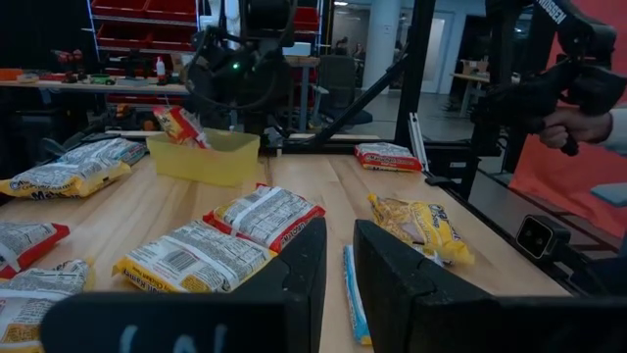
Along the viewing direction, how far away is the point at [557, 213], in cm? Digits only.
275.5
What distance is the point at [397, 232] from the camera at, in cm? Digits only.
40.8
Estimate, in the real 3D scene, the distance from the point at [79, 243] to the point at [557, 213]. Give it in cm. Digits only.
339.0
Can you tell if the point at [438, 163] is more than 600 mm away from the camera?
yes
